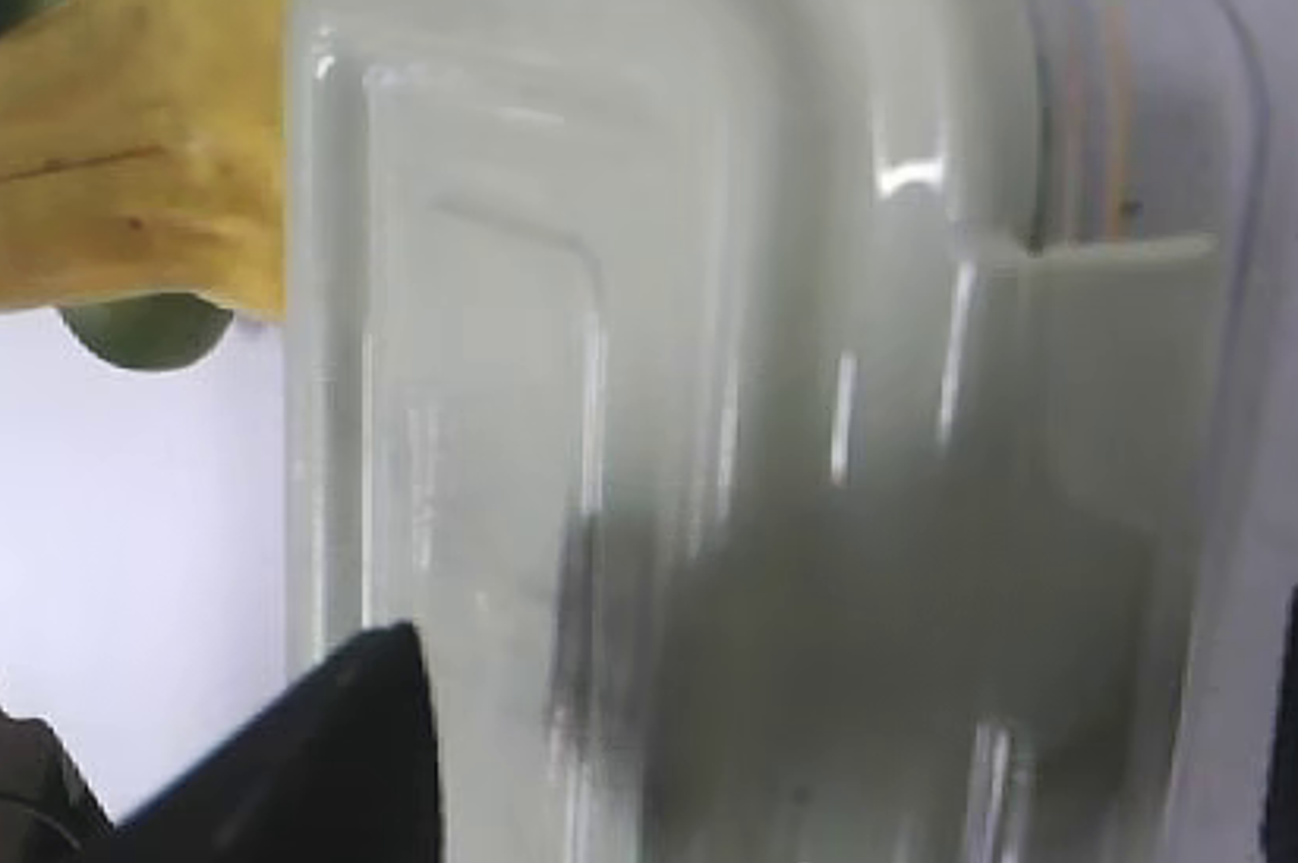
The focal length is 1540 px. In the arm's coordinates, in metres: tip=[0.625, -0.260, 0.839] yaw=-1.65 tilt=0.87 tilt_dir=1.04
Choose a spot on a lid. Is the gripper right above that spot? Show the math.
Lid: pixel (773, 492)
Going straight down, the gripper lands at: (859, 726)
Gap right in the image ≈ 0.009 m (as if seen from straight overhead; perspective puts the point's pixel left of the landing spot)
Gap up in the image ≈ 0.021 m
Image right, in the arm's axes = (cos(yaw), sin(yaw)) = (cos(-1.65), sin(-1.65)) = (-0.079, -0.997)
Image up, in the arm's axes = (-sin(yaw), cos(yaw)) = (0.997, -0.079)
Move = gap right × image right + gap up × image up = 0.009 × (-0.079, -0.997) + 0.021 × (0.997, -0.079) = (0.020, -0.011) m
New position = tip + move = (0.625, -0.260) + (0.020, -0.011) = (0.645, -0.271) m
Distance to move = √(0.020² + (-0.011)²) = 0.023 m
Lined up (within 0.02 m)? 0.023 ≥ 0.02, so no
